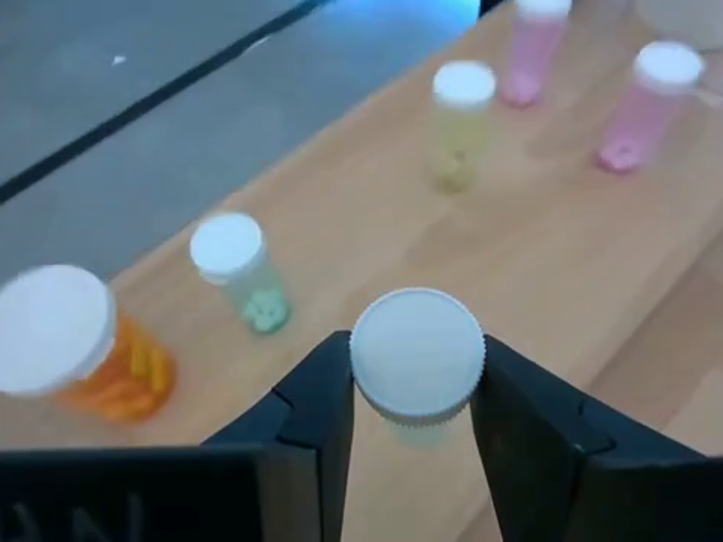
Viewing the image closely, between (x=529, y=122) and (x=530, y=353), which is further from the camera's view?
(x=529, y=122)

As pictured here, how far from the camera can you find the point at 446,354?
9.3 centimetres

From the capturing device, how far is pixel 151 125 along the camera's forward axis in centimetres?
168.5

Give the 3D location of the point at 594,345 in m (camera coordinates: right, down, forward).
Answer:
(0.103, 0.033, 0.212)

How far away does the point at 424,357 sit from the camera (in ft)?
0.306

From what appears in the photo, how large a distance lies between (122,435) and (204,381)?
0.039 m

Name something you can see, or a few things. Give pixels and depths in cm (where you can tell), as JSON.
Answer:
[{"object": "white pot", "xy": [707, 15]}, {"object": "wooden shelf board", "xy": [547, 226], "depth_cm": 24.4}, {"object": "white cap", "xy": [416, 354], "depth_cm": 9.4}, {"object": "orange bottle", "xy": [57, 354], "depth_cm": 15.7}]

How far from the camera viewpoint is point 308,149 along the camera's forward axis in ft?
0.920

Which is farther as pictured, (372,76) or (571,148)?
(372,76)

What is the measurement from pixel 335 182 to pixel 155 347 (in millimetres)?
123

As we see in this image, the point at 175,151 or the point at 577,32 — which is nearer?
the point at 577,32

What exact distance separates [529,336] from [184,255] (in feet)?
0.567

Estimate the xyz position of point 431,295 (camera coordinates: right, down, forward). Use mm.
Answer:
(14, 5, 99)

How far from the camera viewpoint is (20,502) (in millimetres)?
36

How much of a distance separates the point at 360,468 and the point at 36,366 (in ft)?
0.397

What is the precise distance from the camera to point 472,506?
0.610 feet

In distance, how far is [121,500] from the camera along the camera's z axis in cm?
3.5

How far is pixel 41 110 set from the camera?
1759 millimetres
